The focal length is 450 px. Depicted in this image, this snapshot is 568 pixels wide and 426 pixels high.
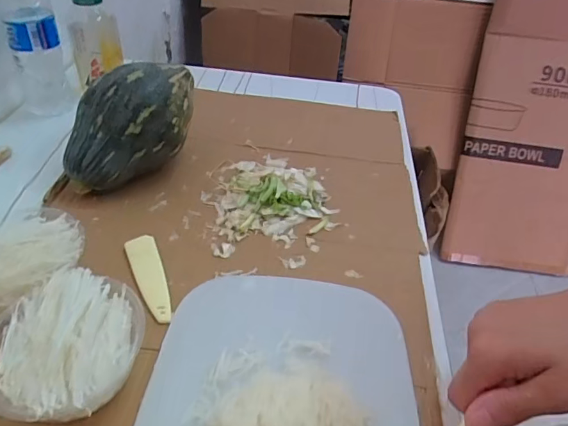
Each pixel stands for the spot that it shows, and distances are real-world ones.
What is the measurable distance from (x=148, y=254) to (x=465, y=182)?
42.45 inches

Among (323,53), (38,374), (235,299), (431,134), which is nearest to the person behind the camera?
(38,374)

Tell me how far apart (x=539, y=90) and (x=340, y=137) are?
850 millimetres

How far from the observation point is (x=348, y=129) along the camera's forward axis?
26.52 inches

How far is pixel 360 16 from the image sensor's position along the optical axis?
3.954ft

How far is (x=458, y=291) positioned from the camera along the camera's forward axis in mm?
1342

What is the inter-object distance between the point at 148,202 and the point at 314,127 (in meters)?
0.270

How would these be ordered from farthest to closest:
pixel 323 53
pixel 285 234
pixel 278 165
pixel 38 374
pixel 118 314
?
pixel 323 53, pixel 278 165, pixel 285 234, pixel 118 314, pixel 38 374

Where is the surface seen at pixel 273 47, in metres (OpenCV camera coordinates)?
(-0.035, -0.537, 1.403)

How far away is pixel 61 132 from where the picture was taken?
2.089ft

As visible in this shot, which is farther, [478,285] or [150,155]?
[478,285]

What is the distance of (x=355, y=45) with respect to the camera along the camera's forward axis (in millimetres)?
1272

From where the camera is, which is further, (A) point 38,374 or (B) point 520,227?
(B) point 520,227

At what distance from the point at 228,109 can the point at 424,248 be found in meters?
0.351

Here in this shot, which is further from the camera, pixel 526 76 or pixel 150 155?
pixel 526 76

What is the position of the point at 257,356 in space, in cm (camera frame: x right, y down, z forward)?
(-2.2, 12.0, 39.0)

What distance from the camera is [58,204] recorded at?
517mm

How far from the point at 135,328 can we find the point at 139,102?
0.813ft

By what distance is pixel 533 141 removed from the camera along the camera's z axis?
1.244 meters

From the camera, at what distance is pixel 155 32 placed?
117.3 cm

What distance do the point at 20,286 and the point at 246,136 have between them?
0.353m

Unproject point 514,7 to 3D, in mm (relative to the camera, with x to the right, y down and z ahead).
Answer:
(607, -541, 1111)

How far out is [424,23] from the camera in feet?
3.967
